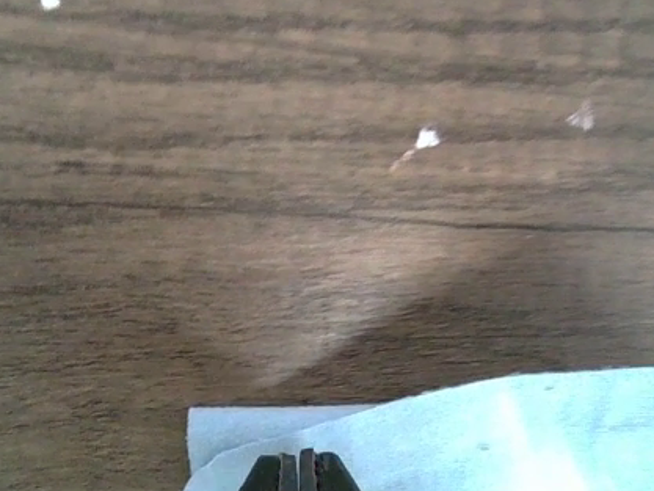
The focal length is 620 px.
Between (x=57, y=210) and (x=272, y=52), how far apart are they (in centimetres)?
4.5

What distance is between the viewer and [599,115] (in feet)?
0.414

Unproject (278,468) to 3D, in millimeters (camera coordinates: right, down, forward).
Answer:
(-7, 31, 84)

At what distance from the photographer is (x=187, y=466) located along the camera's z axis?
10.4cm

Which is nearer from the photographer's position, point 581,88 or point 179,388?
point 179,388

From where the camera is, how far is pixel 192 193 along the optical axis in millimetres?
104

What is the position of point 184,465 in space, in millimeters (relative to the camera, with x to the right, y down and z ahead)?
(-25, 38, 104)

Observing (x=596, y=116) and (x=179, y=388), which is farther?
(x=596, y=116)

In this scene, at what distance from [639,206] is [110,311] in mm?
105

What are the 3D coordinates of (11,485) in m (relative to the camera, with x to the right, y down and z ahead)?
(-0.052, 0.039, 0.096)

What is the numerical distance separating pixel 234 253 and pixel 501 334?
5.4 centimetres

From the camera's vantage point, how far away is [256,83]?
107mm

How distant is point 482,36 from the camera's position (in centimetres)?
11.9

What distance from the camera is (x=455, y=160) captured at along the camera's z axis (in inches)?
4.63

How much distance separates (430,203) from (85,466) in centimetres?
7.6

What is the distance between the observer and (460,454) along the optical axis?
11.0cm

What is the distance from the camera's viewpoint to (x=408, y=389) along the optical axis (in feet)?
0.378

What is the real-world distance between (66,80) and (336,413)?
73 millimetres

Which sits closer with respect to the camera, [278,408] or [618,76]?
[278,408]

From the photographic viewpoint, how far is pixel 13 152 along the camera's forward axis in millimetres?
96
